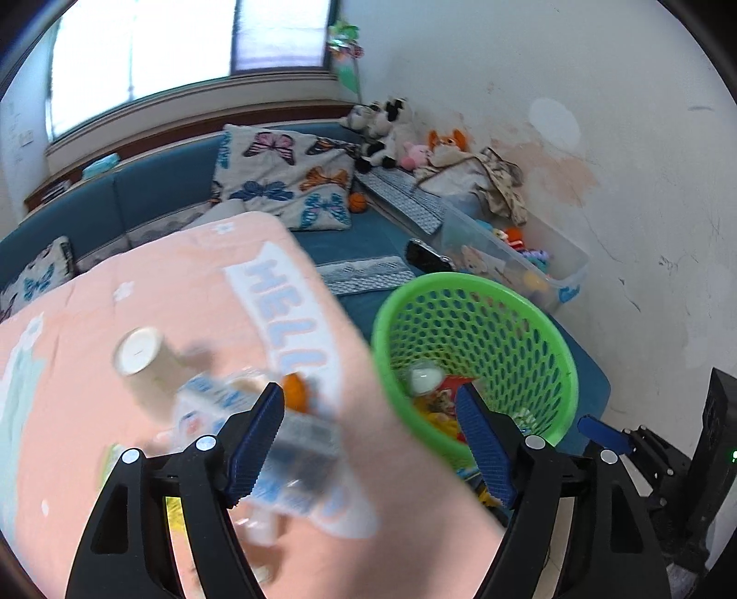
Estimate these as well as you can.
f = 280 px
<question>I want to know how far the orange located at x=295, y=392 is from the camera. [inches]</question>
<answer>Estimated at 8in.</answer>
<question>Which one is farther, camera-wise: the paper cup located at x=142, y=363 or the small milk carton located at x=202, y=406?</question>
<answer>The paper cup, by depth.</answer>
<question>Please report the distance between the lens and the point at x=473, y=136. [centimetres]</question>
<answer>87cm, roughly.</answer>
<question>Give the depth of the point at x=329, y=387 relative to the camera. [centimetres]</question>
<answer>27cm or so.</answer>
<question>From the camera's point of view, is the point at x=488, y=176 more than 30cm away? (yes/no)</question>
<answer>Yes</answer>
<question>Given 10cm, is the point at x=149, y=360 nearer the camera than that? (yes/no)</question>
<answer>No</answer>
